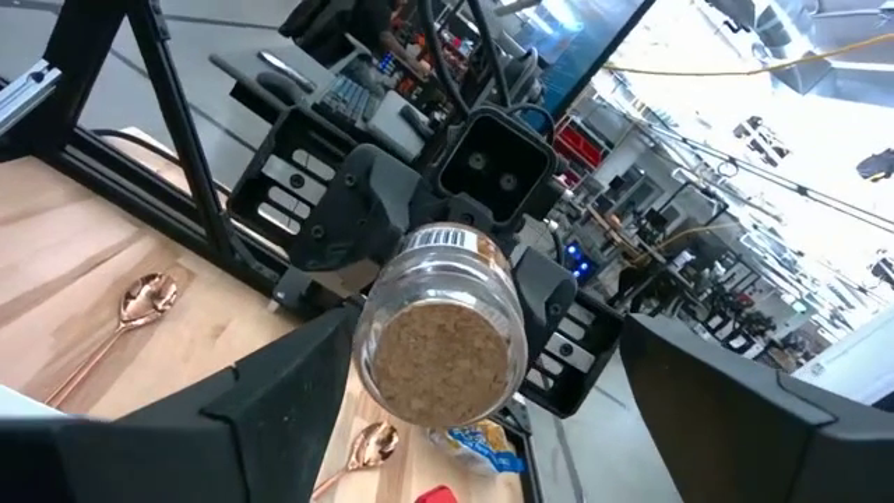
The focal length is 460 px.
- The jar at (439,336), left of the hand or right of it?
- I'm going with left.
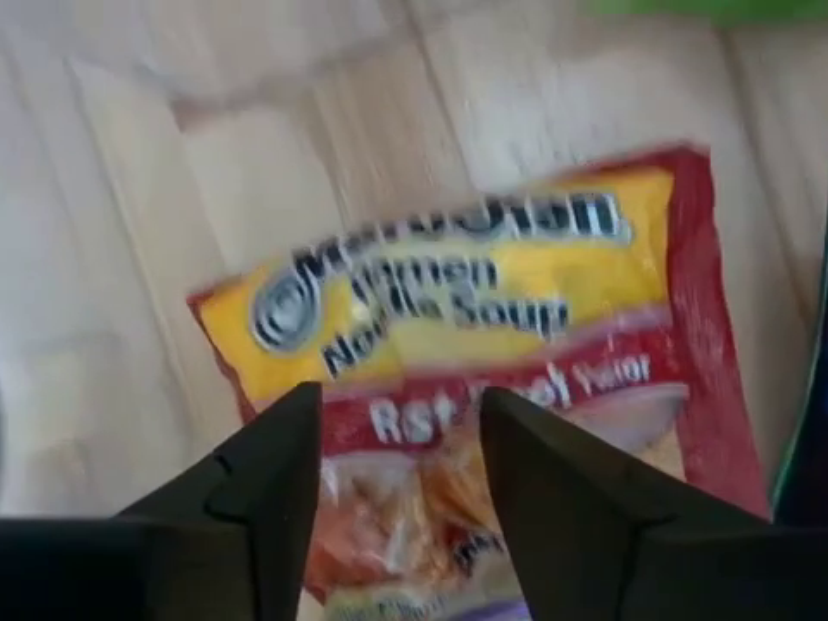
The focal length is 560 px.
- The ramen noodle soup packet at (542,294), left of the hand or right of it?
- I'm going with right.
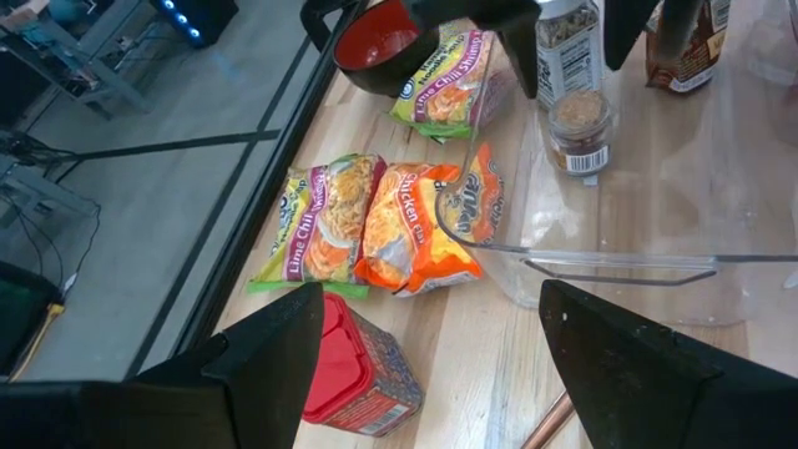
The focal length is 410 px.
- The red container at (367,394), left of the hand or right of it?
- I'm going with left.
